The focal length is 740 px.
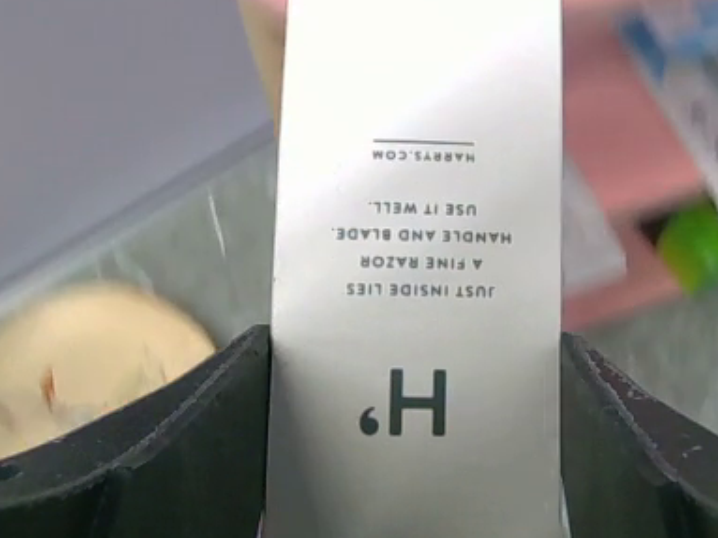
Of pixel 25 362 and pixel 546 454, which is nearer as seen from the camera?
pixel 546 454

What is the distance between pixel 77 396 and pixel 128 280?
105mm

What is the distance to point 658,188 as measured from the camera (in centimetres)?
40.6

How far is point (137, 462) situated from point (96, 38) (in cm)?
50.4

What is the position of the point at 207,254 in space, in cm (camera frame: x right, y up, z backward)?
(-12.6, 1.3, -64.0)

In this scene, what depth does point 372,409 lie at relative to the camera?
0.444ft

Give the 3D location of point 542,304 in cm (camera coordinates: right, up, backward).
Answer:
(3.5, -0.7, -13.8)

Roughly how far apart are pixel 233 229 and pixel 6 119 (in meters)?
0.19

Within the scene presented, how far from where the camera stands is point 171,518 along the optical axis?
9.0cm

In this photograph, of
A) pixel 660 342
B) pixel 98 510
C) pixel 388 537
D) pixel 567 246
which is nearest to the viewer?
pixel 98 510

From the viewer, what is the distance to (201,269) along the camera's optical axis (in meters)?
0.63

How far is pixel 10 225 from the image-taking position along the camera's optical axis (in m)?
0.61

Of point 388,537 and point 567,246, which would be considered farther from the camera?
point 567,246

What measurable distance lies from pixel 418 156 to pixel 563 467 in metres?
0.06

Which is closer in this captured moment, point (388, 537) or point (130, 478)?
point (130, 478)

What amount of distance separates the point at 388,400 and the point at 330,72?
2.55 inches

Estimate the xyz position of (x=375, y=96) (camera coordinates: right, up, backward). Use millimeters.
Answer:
(4, 34, -145)

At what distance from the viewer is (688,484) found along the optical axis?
0.233ft

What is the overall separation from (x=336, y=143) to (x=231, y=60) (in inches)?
20.09

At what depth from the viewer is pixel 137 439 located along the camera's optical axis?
3.64 inches

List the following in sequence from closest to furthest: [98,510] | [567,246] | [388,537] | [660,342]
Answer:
1. [98,510]
2. [388,537]
3. [567,246]
4. [660,342]

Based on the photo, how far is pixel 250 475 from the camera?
0.12 metres

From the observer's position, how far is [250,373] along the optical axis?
0.12 m
